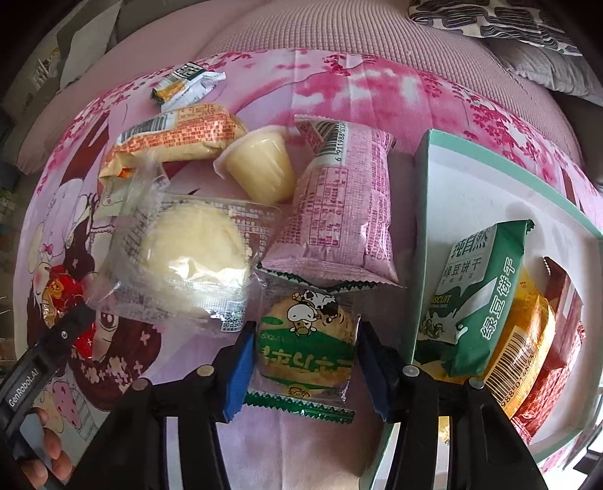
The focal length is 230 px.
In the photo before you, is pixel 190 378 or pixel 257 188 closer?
pixel 190 378

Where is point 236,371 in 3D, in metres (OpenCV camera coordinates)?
(-0.026, 0.040, 0.079)

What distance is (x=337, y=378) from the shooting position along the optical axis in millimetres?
97

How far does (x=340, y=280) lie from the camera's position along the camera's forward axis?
0.115m

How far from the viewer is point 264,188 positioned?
11.6 cm

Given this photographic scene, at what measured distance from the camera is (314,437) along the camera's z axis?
10.9cm

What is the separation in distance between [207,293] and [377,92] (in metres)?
0.197

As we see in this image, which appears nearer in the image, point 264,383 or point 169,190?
point 264,383

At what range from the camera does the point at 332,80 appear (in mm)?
153

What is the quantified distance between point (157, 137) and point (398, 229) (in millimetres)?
152

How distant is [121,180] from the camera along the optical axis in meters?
0.129

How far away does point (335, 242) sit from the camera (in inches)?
3.73

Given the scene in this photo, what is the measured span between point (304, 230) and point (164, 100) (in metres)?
0.186

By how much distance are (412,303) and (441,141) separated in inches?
4.13

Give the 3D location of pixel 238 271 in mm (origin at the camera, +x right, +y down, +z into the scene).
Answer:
(-31, 3, 104)

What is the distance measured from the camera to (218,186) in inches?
5.49

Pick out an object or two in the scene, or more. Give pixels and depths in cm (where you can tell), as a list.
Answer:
- round green-labelled cake packet (307, 346): 10.0 cm
- pink packet (339, 211): 9.3 cm
- small green packet (185, 83)
- clear-wrapped pale cake (192, 256)
- jelly cup (260, 166): 11.3 cm
- green biscuit bag (479, 297): 7.7 cm

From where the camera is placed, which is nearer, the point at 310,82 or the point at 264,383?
the point at 264,383
